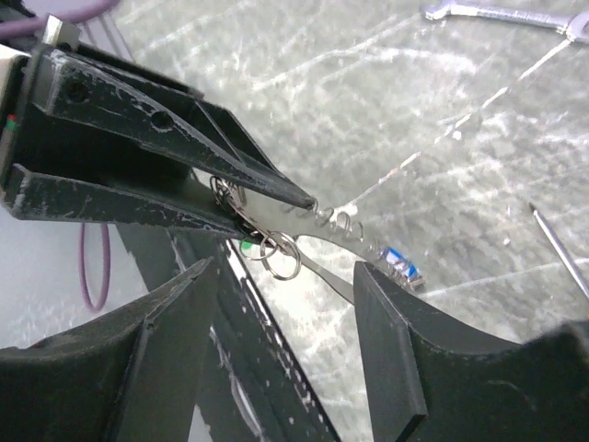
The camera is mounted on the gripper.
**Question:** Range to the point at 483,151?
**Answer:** about 370 millimetres

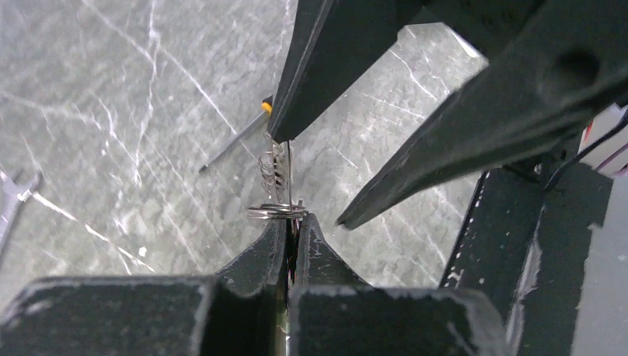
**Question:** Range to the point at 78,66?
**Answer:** about 400 millimetres

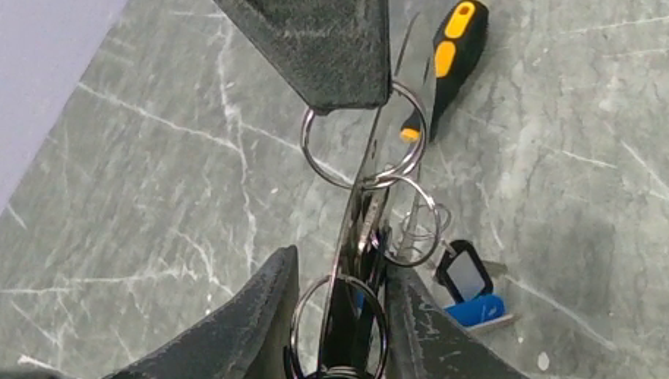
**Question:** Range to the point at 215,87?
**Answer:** about 557 millimetres

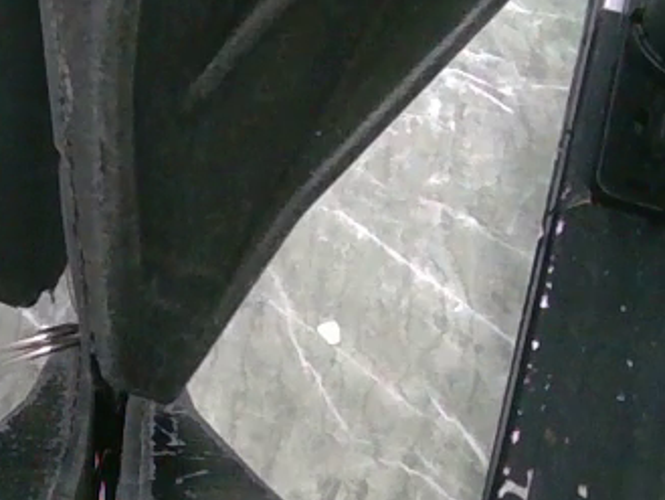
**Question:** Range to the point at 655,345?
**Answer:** about 382 millimetres

